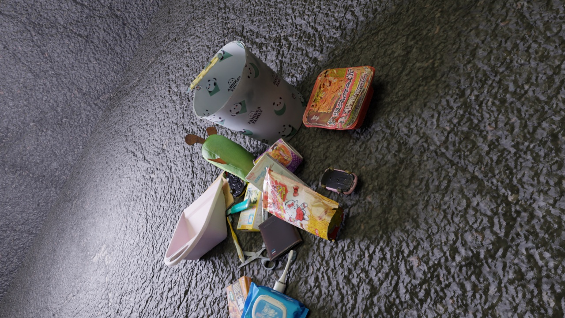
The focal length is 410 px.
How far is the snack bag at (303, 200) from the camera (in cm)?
93.7
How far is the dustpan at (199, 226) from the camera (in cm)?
123.5
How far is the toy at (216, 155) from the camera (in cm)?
118.6
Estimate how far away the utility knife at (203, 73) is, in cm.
113.1
